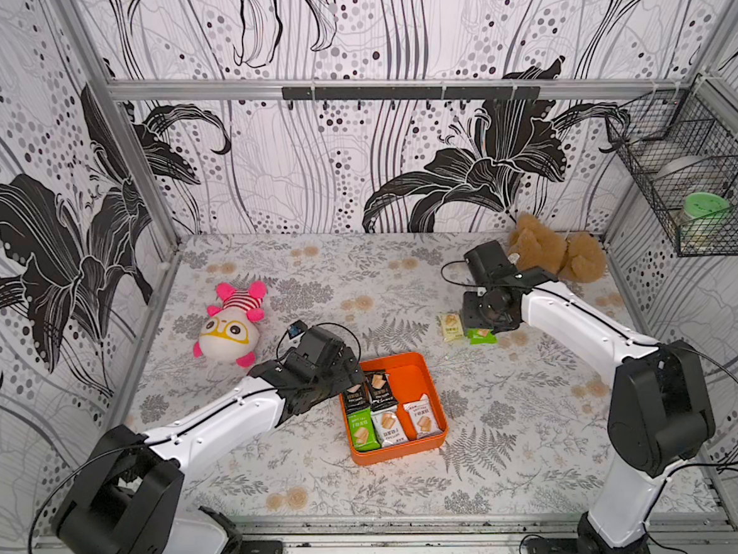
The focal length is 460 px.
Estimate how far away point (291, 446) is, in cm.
88.7
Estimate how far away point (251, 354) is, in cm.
97.9
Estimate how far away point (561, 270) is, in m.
1.096
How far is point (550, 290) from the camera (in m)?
0.631
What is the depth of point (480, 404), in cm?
93.5
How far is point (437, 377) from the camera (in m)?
0.975
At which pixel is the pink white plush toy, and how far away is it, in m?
(227, 328), 0.964 m
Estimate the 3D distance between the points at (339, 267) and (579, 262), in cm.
57.0
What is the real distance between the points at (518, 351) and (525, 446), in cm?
21.2
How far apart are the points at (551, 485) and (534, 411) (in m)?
0.140
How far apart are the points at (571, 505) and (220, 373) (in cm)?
72.4
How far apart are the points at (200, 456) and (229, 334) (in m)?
0.487
